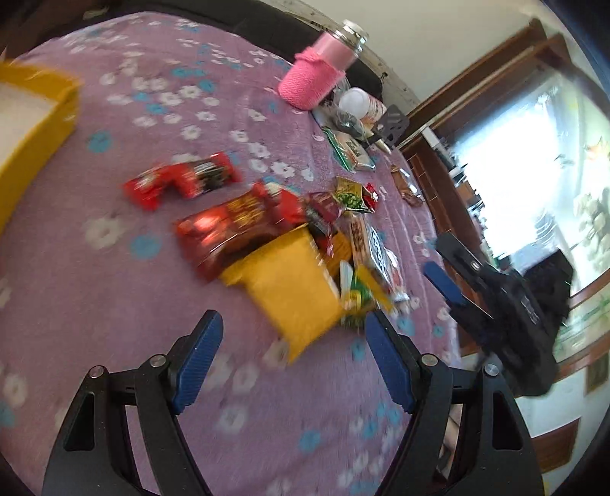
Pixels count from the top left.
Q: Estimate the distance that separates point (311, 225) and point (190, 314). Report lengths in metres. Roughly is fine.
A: Approximately 0.11 metres.
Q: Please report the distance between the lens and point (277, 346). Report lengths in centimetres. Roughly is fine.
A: Roughly 16 centimetres.
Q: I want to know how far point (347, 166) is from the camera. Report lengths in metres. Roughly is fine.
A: That's 0.35 metres.
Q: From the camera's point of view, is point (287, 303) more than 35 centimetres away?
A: no
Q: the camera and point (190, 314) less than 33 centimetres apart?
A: yes
